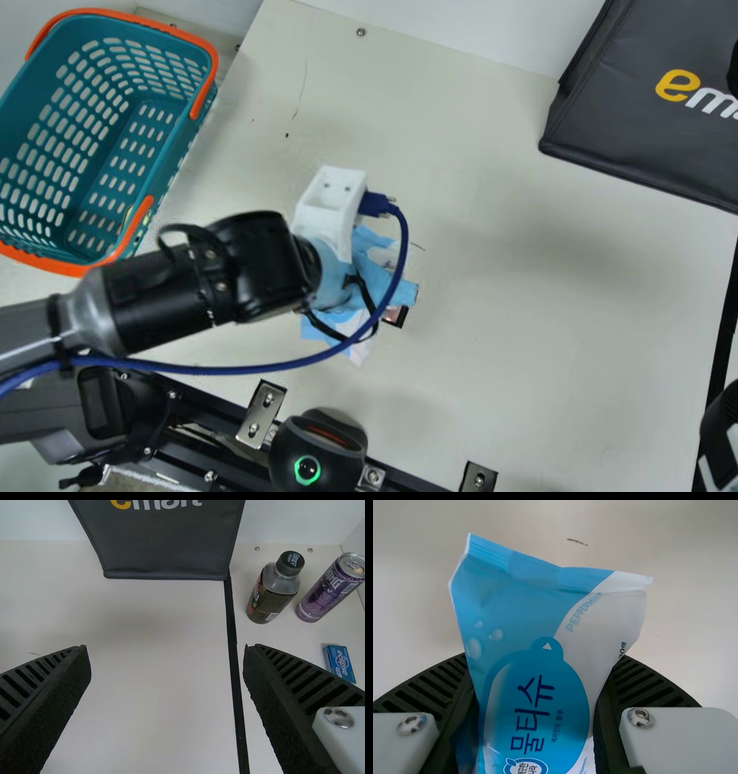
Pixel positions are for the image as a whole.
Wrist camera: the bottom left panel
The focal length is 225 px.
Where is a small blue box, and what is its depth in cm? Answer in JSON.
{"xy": [340, 664], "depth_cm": 43.6}
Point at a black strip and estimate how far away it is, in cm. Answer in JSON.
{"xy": [233, 653], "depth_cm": 46.4}
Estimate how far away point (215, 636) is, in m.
0.479
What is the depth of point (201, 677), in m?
0.442
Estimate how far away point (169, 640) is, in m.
0.474
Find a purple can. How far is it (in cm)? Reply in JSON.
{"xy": [330, 588], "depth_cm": 39.9}
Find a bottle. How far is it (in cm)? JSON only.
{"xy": [273, 588], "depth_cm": 38.6}
